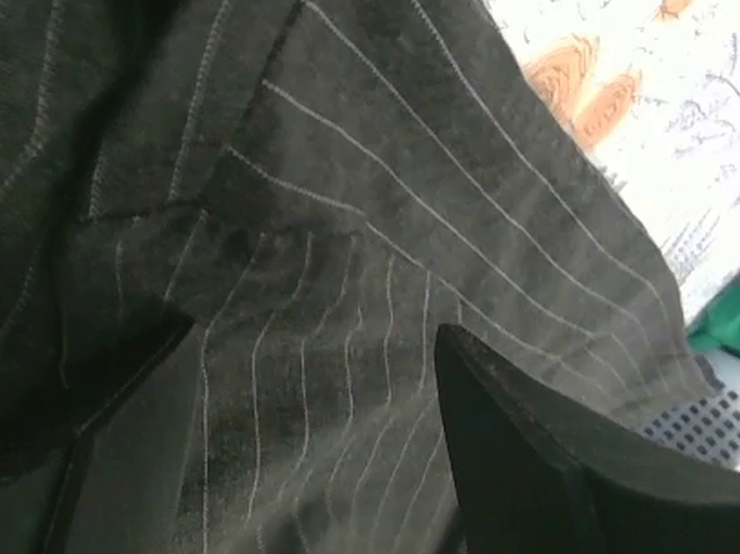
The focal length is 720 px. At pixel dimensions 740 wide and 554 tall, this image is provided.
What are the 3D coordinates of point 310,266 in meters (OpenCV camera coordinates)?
(-0.012, -0.002, 0.143)

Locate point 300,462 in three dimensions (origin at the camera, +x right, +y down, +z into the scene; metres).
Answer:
(-0.017, 0.044, 0.171)

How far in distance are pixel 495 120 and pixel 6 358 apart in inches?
4.19

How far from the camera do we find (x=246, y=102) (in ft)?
0.342

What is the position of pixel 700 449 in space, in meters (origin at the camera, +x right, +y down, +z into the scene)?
(0.290, 0.151, 0.650)

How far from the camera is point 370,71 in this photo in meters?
0.121

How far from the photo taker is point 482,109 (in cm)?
14.9

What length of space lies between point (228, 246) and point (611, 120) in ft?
0.482

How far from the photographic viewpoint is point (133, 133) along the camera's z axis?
0.095m

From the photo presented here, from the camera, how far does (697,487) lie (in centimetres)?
6.7

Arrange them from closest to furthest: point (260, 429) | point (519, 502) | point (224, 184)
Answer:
point (519, 502) → point (224, 184) → point (260, 429)

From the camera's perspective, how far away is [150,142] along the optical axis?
9.7 cm

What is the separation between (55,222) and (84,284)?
0.038ft

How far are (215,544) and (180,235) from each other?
0.082m

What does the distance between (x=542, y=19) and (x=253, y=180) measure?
8.3 cm

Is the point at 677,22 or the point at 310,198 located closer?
the point at 310,198

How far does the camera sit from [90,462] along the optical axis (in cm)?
8.2

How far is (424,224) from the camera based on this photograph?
6.55 inches

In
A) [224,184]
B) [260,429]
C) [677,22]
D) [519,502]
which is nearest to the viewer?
[519,502]

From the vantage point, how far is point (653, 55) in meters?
0.211

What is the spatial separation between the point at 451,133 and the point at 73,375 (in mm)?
87

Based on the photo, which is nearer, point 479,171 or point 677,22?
point 479,171

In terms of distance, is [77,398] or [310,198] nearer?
[77,398]
